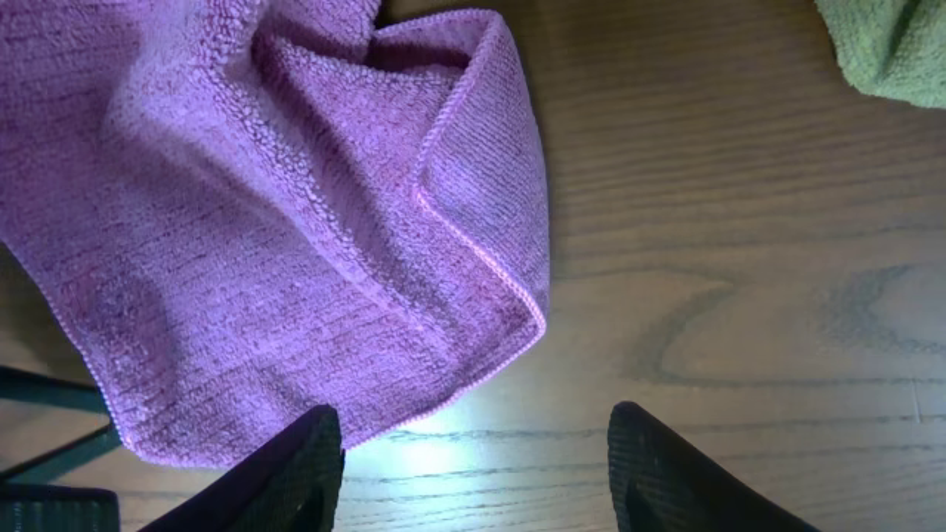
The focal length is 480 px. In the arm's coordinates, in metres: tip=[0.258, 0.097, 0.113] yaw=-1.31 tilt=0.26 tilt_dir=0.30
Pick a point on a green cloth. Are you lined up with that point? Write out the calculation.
Green cloth: at (889, 31)
Spot straight below the gripper: (472, 302)
Error right in the image: about 0.153 m
Error up in the image: about 0.106 m
Image right, in the arm's axes = (cos(yaw), sin(yaw)) = (cos(-1.31), sin(-1.31)) = (0.258, -0.966)
Image up, in the arm's axes = (-sin(yaw), cos(yaw)) = (0.966, 0.258)
Move = error right * image right + error up * image up = 0.153 * (0.258, -0.966) + 0.106 * (0.966, 0.258) = (0.142, -0.120) m
Target = tip + move = (0.258, 0.097) + (0.142, -0.120) = (0.400, -0.023) m
Distance to move = sqrt(0.142^2 + (-0.120)^2) = 0.186 m
Lined up (within 0.02 m)? 0.186 >= 0.02, so no
